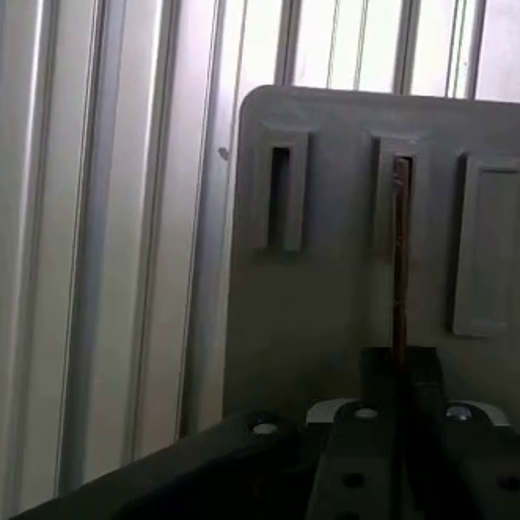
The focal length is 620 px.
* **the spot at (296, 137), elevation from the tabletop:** 1.1 inches.
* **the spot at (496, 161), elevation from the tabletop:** 0.6 inches.
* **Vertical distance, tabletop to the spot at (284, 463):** 4.2 inches.
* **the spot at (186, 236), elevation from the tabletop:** 0.0 inches.
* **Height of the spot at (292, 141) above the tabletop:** 1.0 inches.
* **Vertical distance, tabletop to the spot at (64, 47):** 0.0 inches.
